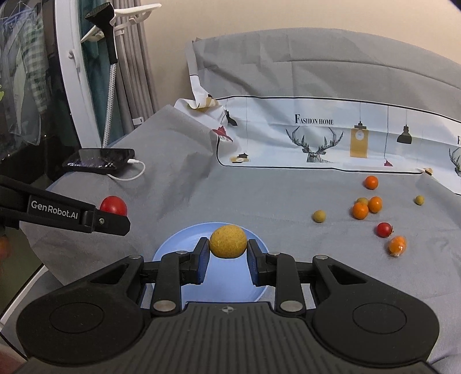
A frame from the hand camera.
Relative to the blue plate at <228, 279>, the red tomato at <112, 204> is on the left in the image.
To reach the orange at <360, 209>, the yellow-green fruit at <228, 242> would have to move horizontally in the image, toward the right.
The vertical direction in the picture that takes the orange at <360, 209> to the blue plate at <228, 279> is down.
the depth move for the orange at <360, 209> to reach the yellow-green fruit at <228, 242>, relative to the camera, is closer
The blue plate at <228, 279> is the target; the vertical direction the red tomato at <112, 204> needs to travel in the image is down.
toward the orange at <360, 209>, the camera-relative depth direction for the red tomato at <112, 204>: farther
